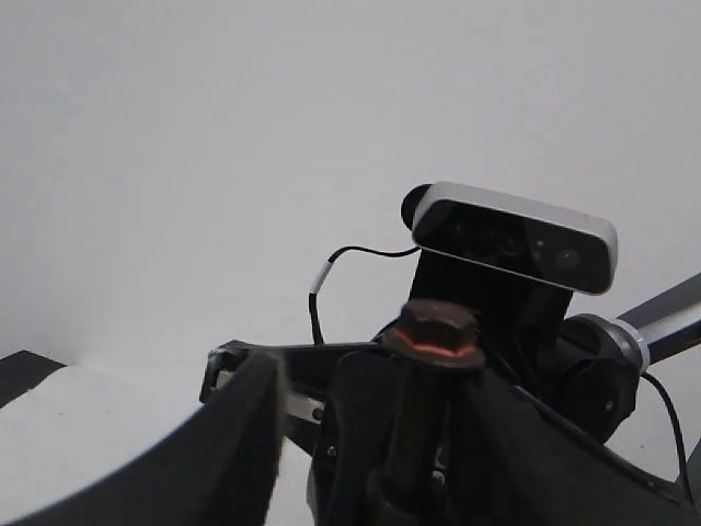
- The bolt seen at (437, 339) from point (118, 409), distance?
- 69 cm
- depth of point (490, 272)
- 21 cm
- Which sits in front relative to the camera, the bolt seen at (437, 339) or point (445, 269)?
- the bolt seen at (437, 339)
